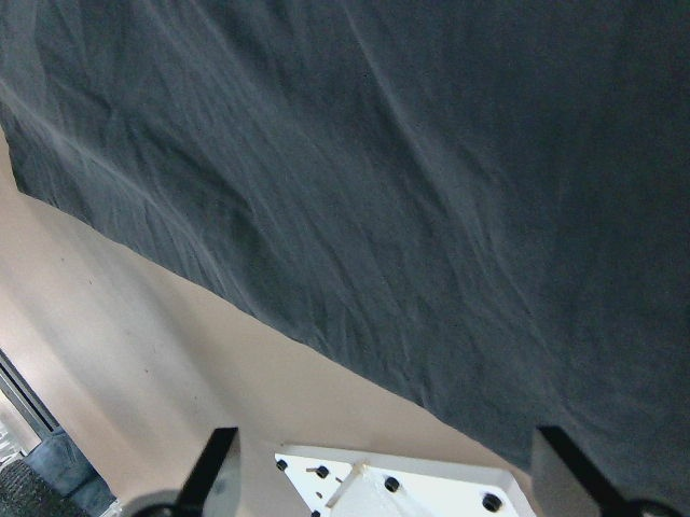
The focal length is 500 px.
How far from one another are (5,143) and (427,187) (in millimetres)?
423

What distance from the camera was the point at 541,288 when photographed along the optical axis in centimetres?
19.6

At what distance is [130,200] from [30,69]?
0.331ft

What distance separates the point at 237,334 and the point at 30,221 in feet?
1.051

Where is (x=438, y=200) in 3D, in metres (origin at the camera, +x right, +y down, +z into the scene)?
(0.039, -0.024, 0.211)

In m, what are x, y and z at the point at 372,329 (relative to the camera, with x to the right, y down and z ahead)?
(0.014, 0.040, 0.276)

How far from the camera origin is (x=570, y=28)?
0.487 feet

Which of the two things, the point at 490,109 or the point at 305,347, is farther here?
the point at 305,347

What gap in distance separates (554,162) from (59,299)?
24.78 inches

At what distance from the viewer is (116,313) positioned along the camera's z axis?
1.729ft

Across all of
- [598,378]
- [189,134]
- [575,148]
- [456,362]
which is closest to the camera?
[575,148]

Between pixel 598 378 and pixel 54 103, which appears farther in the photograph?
pixel 54 103

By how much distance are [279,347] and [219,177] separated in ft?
0.443

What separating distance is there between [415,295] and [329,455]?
0.192 metres

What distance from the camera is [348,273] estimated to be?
0.268 m

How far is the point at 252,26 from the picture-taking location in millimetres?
221

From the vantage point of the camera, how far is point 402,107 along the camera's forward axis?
0.199 meters

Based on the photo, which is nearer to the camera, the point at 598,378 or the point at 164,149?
the point at 598,378

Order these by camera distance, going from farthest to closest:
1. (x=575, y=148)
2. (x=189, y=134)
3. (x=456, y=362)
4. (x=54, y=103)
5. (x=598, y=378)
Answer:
(x=54, y=103)
(x=189, y=134)
(x=456, y=362)
(x=598, y=378)
(x=575, y=148)

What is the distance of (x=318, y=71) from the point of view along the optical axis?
8.46 inches

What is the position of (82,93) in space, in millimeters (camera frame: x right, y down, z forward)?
(-160, -99, 301)

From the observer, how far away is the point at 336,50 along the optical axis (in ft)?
0.672

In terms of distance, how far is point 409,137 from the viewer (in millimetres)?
205
